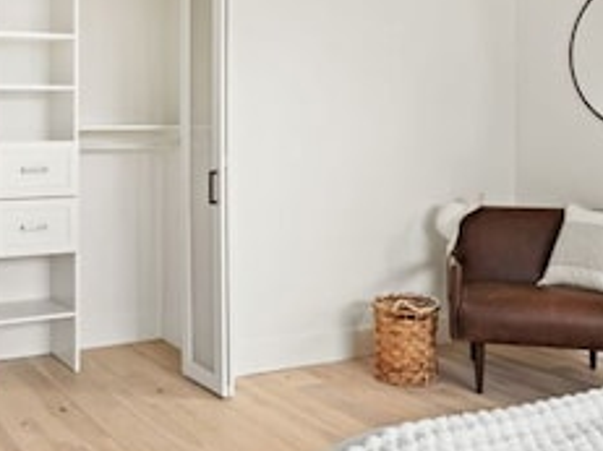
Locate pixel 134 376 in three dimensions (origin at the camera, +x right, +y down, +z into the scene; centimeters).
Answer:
(-79, 70, 411)

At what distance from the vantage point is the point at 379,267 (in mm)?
4744

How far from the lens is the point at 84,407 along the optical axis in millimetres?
3684

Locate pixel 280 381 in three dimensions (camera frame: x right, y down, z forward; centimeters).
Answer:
(-12, 72, 423)

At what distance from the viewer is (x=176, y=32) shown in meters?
4.39

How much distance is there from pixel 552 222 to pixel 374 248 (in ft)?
2.90

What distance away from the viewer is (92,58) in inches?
169

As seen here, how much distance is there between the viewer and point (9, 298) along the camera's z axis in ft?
13.9

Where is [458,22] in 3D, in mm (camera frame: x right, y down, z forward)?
(860, -1143, 4891)

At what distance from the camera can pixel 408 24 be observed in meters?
4.71

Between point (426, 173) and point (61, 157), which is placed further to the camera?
point (426, 173)

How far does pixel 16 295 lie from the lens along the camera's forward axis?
428cm

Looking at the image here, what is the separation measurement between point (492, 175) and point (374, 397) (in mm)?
1667

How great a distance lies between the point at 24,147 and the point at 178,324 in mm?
1248

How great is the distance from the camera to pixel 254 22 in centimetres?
417

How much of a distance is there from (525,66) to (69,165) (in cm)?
267

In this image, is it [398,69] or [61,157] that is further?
[398,69]

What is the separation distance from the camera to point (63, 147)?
3.92 m

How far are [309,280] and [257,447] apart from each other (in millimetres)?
1249

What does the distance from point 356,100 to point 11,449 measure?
2.42m
